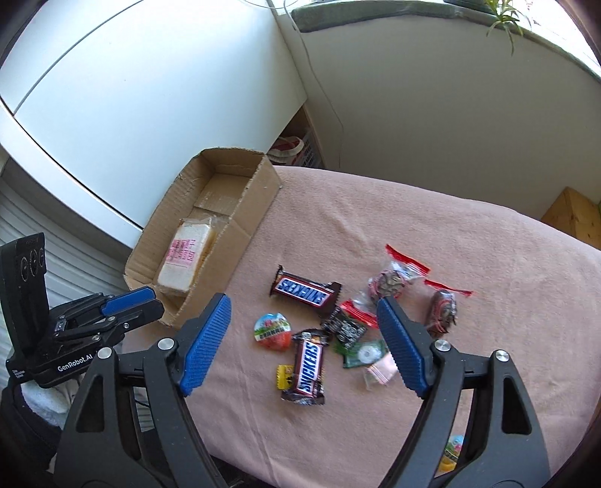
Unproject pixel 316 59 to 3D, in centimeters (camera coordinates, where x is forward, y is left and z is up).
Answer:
(51.0, -4.4, 50.2)

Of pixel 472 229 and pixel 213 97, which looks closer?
pixel 472 229

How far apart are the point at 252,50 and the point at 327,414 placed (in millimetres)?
703

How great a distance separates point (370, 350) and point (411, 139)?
0.651m

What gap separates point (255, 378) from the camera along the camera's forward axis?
225mm

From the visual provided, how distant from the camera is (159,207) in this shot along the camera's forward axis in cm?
33.6

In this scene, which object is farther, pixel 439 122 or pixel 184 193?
pixel 439 122

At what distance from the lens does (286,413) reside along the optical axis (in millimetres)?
198

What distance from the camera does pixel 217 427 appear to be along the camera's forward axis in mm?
204

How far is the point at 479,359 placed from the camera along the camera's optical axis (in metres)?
0.061

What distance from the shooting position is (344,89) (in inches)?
22.37

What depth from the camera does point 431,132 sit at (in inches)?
21.83

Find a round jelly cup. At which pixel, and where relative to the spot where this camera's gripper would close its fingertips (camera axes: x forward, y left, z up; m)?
[272, 330], offset (0.105, 0.032, -0.063)

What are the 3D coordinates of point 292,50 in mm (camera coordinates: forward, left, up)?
(514, 27, 551)

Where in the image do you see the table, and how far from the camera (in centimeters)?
[450, 244], 22.6 centimeters

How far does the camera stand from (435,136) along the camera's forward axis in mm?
557

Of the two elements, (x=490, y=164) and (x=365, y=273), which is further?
(x=490, y=164)

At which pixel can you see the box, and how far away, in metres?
(259,210), 0.310 metres

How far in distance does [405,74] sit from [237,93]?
0.423 metres

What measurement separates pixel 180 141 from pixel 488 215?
517 millimetres
